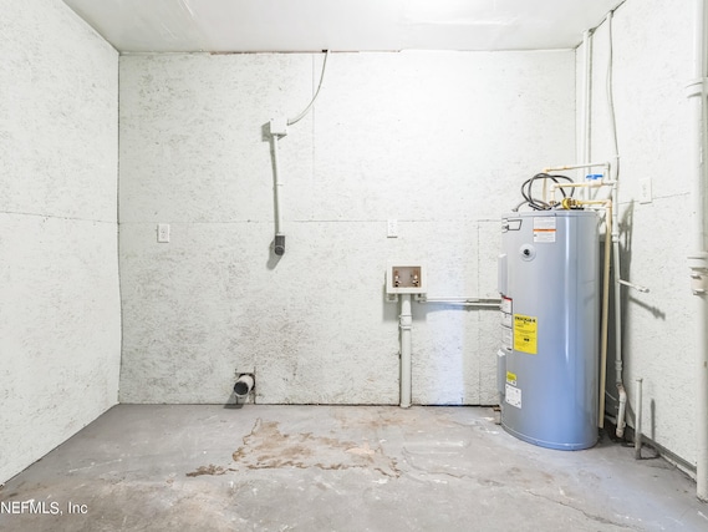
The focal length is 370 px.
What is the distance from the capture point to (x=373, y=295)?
246cm

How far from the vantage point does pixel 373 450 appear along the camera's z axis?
1.88 meters

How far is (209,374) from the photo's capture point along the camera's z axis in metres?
2.44

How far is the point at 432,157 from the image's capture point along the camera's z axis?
244 centimetres

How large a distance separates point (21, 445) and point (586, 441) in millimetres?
2732

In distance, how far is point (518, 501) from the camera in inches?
59.1

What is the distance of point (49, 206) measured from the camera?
1.85 m

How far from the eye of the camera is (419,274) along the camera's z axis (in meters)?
2.39

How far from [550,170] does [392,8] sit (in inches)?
49.5

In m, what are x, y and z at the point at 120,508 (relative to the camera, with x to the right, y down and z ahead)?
(-0.92, 0.96, 1.44)

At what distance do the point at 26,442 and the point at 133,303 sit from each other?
939mm

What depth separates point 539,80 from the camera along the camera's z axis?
7.91 feet

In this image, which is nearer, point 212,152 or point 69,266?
point 69,266

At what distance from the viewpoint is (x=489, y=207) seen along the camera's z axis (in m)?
2.44

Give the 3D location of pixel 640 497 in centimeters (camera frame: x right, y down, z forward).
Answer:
(117, 95, 153)

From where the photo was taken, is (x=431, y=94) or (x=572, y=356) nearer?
(x=572, y=356)

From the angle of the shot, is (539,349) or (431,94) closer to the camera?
(539,349)

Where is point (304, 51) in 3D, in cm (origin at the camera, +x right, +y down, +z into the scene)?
(-33, -141, 243)

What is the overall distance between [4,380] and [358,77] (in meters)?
2.49

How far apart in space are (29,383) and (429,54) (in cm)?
290

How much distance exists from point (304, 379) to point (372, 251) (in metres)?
0.96
